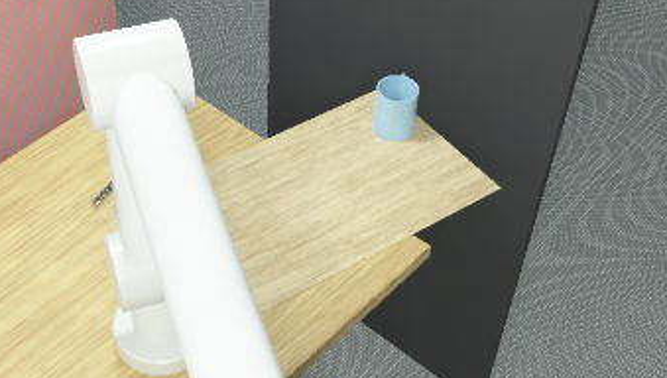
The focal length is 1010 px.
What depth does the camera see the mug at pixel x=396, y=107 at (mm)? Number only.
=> 1721
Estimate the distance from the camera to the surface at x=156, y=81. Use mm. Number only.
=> 1080
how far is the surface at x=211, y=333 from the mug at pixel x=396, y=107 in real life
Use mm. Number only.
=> 875
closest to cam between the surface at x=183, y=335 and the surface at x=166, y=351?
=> surface at x=183, y=335
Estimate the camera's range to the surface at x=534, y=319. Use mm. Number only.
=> 2603
